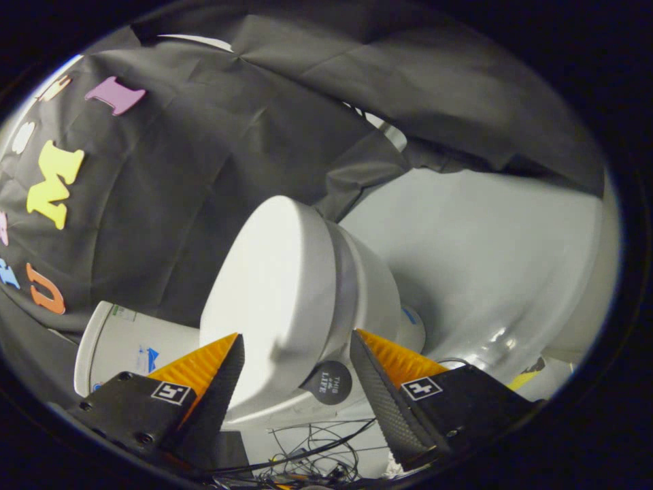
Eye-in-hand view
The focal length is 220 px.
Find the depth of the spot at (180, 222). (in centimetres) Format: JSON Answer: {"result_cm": 79.4}
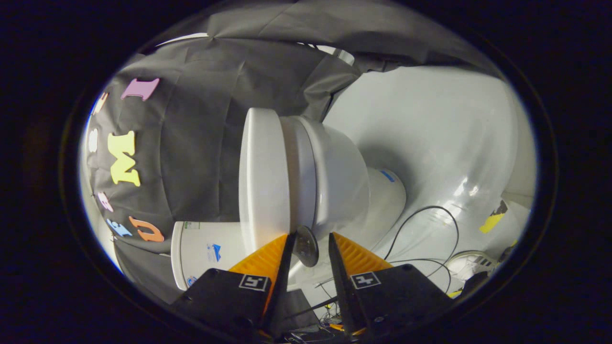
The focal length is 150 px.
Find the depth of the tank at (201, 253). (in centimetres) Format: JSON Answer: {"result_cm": 34.9}
